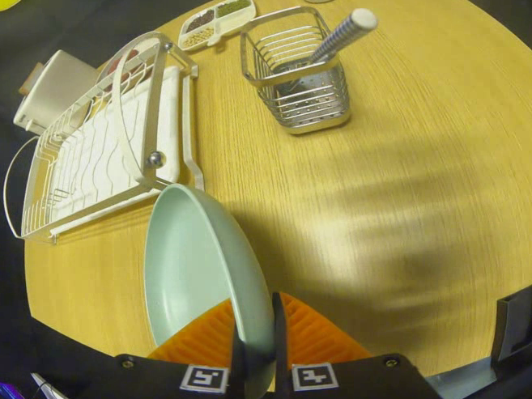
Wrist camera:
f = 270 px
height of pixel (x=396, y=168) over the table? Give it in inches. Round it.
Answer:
0 inches
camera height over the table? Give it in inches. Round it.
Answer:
9 inches
